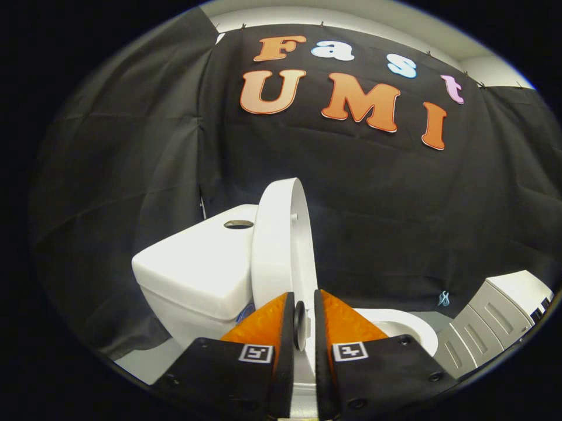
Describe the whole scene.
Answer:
A gripper with orange and black fingers bearing square black-and-white markers reaches toward a white object shaped like a toilet with its lid raised. A white slatted object sits at the right. Behind them hangs a black cloth with colorful letters reading "Fast UMI".
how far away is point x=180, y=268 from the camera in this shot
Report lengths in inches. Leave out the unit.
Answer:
6.4
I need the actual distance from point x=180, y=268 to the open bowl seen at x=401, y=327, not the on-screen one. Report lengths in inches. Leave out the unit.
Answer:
25.5
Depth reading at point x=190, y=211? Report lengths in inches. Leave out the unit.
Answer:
35.7
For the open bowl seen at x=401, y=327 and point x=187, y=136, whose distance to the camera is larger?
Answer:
point x=187, y=136
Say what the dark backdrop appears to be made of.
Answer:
Fabric, by the look of its creases.
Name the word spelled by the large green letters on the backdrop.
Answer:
The large letters are orange; they spell UMI.
